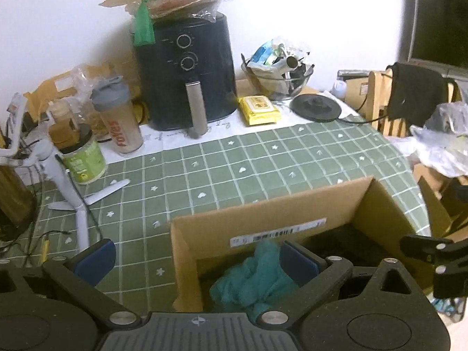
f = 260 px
> How wide does the hand have to open to take the shaker bottle?
75 mm.
